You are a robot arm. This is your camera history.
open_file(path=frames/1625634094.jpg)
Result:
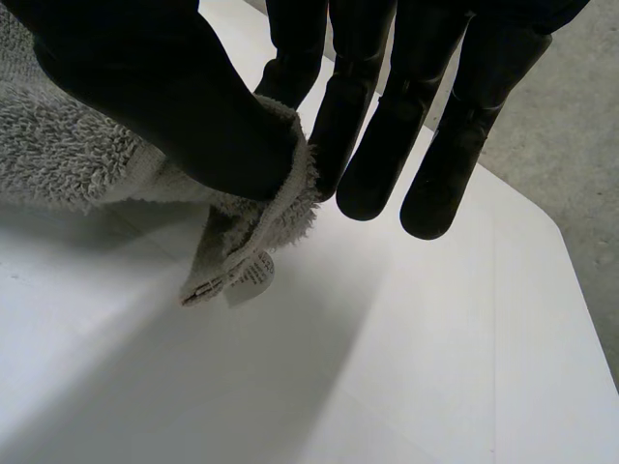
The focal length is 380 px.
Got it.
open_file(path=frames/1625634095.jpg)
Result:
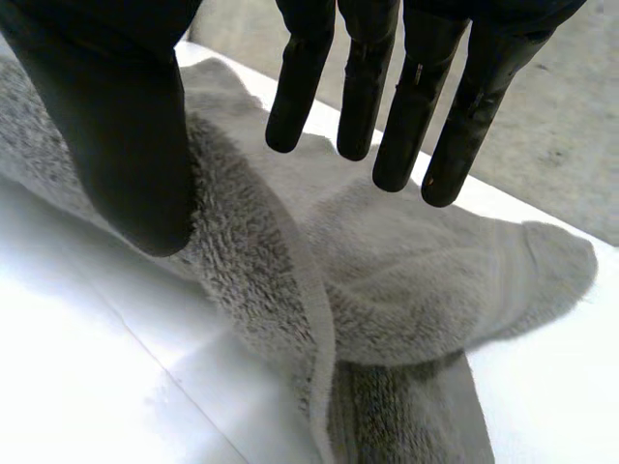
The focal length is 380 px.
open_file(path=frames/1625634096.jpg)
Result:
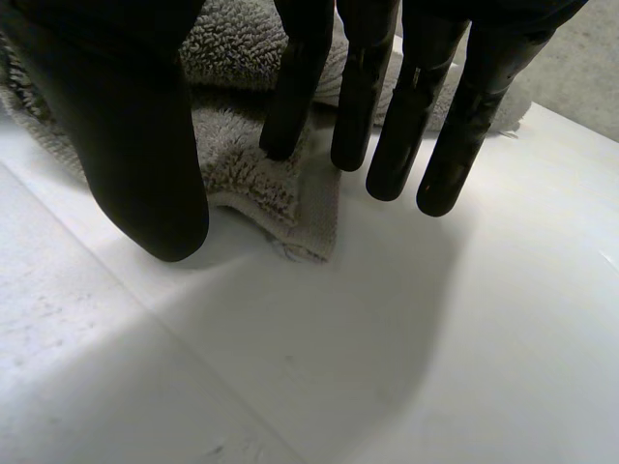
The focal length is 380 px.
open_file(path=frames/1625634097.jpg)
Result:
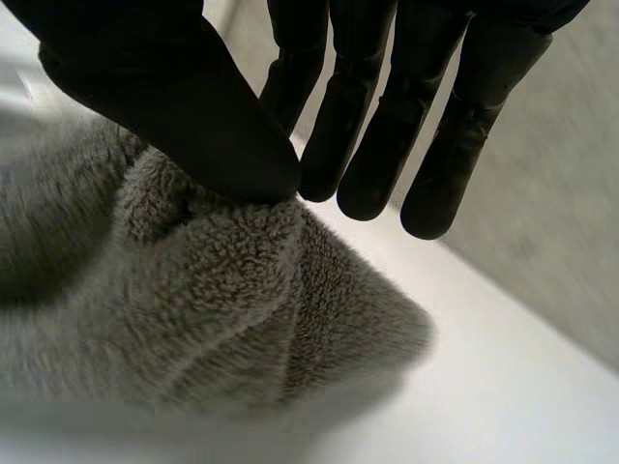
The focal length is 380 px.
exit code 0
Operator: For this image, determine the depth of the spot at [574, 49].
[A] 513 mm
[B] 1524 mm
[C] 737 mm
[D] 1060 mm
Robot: [A]
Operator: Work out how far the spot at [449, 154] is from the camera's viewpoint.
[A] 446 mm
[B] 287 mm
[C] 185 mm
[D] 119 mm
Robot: [D]
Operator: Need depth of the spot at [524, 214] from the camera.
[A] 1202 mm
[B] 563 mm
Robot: [B]
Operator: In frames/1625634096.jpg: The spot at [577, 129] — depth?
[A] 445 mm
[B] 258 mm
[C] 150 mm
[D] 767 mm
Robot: [A]
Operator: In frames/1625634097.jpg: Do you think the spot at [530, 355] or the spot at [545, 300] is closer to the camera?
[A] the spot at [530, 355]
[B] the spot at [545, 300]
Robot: [A]
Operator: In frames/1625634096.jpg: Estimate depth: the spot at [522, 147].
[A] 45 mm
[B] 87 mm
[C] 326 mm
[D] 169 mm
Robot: [C]
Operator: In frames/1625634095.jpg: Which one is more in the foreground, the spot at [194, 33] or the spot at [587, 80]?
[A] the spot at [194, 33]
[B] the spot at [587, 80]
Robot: [B]
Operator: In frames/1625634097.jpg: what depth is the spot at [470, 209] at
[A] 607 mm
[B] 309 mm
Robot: [A]
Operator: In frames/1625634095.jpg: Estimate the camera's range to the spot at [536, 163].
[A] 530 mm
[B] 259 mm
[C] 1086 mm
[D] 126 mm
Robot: [A]
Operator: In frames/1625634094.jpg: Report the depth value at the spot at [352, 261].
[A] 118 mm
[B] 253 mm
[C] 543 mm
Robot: [B]
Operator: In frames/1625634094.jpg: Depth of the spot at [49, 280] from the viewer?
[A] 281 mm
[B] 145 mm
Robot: [B]
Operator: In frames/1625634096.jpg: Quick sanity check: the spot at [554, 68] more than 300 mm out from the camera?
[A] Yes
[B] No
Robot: [A]
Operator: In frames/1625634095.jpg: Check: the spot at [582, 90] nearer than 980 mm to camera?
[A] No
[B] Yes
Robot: [B]
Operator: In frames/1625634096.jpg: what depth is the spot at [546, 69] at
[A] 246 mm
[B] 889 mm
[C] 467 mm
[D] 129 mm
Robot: [C]
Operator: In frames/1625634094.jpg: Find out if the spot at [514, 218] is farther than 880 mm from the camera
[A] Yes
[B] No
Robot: [B]
